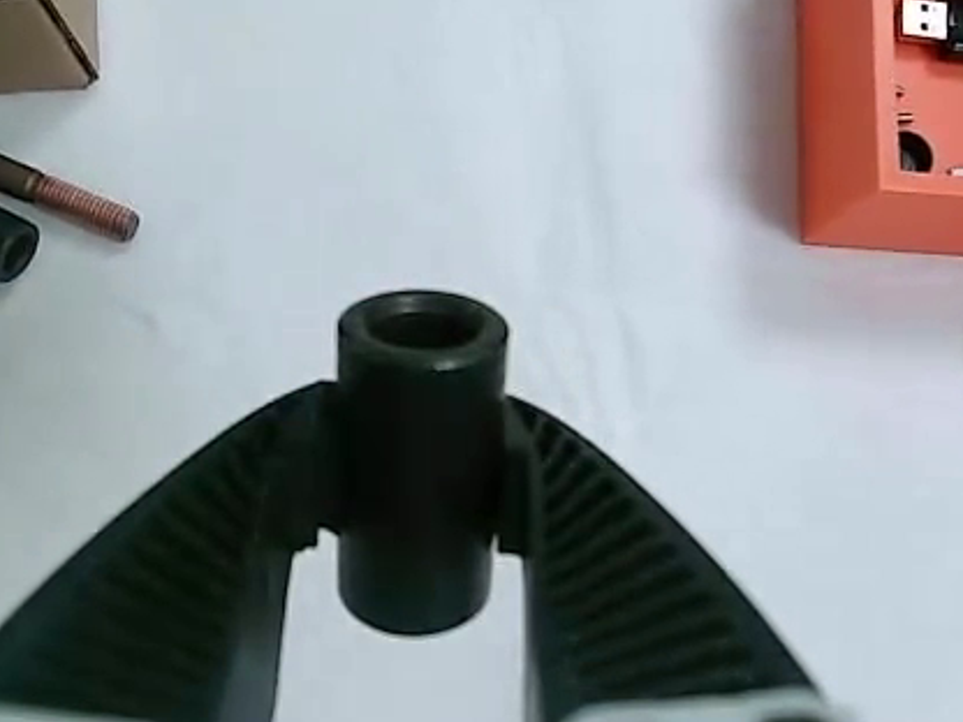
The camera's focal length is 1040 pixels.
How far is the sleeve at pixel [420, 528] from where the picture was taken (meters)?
0.132 meters from the camera.

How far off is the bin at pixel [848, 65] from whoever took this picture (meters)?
Looks like 0.275 meters.

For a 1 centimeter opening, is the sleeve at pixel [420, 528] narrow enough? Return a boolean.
False

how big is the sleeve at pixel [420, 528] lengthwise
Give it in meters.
Roughly 0.046 meters at its longest.

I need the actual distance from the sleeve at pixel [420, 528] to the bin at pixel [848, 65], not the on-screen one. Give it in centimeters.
roughly 19.9 centimeters

